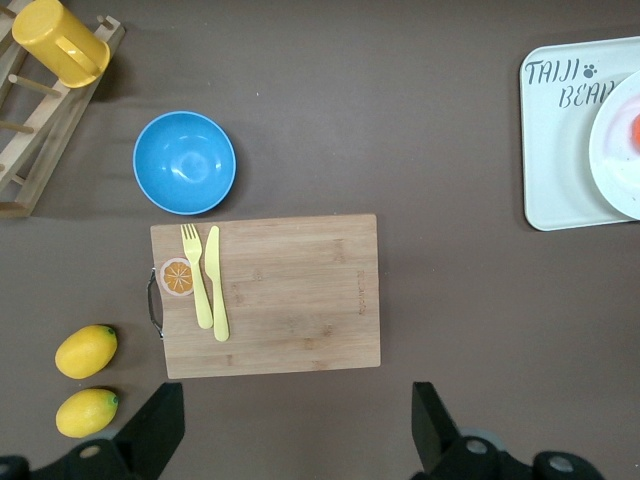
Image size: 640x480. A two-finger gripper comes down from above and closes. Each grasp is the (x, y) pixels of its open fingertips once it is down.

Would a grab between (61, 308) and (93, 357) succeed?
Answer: No

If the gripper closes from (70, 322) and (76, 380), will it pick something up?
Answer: Yes

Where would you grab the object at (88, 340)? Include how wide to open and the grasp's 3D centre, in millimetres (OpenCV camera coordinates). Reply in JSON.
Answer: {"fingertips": [[71, 326], [109, 372]], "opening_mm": 86, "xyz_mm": [-341, 154, 563]}

